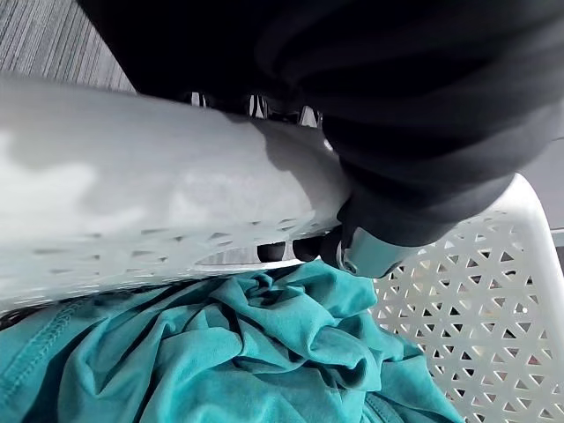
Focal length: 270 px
<question>Q: distance between the surface at (540, 369) and the surface at (402, 271)?</question>
<answer>3.7 in</answer>
<question>As seen in the photo, which lies farther from the camera: the surface at (467, 179) or the surface at (345, 353)?</question>
<answer>the surface at (345, 353)</answer>
<question>Find the distance between the surface at (366, 214) and the surface at (538, 394).</question>
<answer>7.4 in</answer>
<question>Looking at this photo, is the surface at (540, 369) or the surface at (366, 214) farther from where the picture was taken?</question>
<answer>the surface at (540, 369)</answer>
<question>Is the surface at (538, 394) further away from the camera than the surface at (419, 211)? (Y/N)</question>
<answer>Y</answer>
<question>How far does the camera sit from the surface at (402, 271)?</question>
<answer>8.4 in</answer>
<question>How far apart, point to point, are the surface at (467, 179) and the surface at (419, 211)?</question>
<answer>0.5 in</answer>
